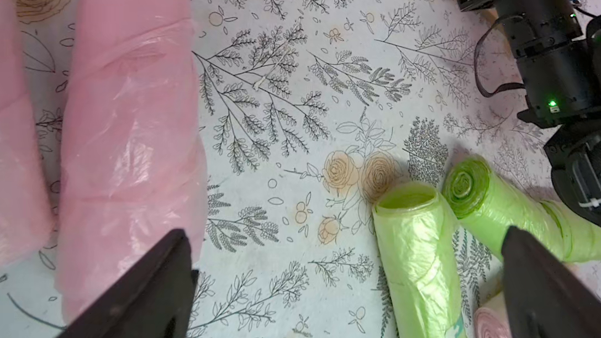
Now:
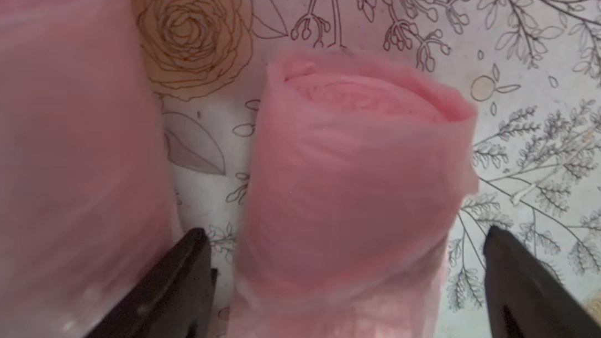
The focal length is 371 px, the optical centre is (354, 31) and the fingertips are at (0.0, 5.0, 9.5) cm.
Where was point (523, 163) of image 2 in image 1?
[253, 63]
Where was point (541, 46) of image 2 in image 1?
out of view
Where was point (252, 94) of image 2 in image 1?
[72, 20]
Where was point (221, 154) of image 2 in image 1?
[52, 57]
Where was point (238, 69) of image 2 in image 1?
[62, 5]
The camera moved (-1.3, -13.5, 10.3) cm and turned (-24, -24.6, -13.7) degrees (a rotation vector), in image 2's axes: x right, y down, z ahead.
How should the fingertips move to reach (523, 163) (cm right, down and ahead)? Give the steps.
In image 1: (253, 63)
Lens distortion: small
With the camera's turn undone = (253, 63) rotated by (24, 24.6, 13.7) degrees = (430, -104)
Disparity in y = -104 - 163 = -267 px
Pixels from centre = -104 - 31 = -135 px
Depth = (focal length * move down - pixels from centre * move ahead) / disparity = (371 * (-13.5) - (-135) * 10.3) / (-267) = (-5008.5 - (-1390.5)) / (-267) = -3618 / (-267) = 13.6 cm
Right of the camera ≈ 6.2 cm
Down from the camera ≈ 4.5 cm
Offset = (right, down, depth) - fingertips = (6.2, 4.5, 13.6) - (0.0, 5.0, 9.5) = (6.2, -0.5, 4.1) cm
Between the fingers? no
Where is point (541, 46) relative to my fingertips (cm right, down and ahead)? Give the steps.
In image 1: out of view, so can't triangulate
Depth by eye ≈ 12.4 cm
Right of the camera = (x - centre x) * depth / focal length = (541 - 354) * 12.4 / 371 = 6.3 cm
Down from the camera = (y - centre y) * depth / focal length = (46 - 31) * 12.4 / 371 = 0.5 cm
Offset = (right, down, depth) - fingertips = (6.3, 0.5, 12.4) - (0.0, 5.0, 9.5) = (6.3, -4.5, 2.9) cm
Between the fingers? no
